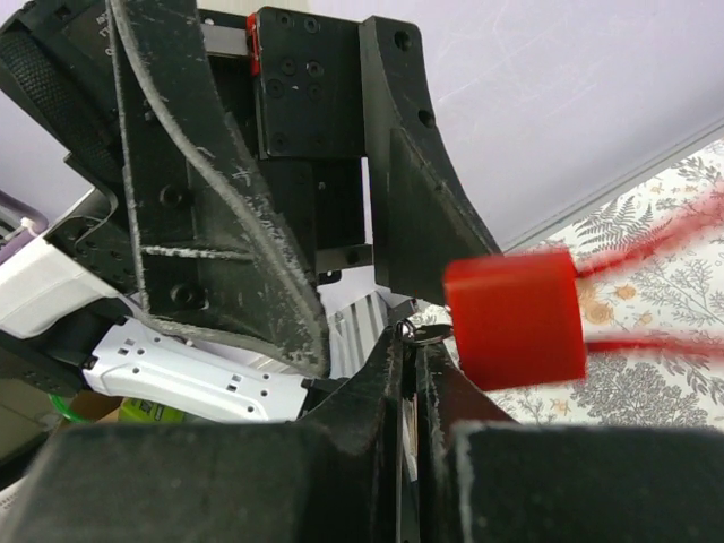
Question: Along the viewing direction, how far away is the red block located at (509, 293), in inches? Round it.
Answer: 5 inches

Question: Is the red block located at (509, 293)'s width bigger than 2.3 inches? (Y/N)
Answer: N

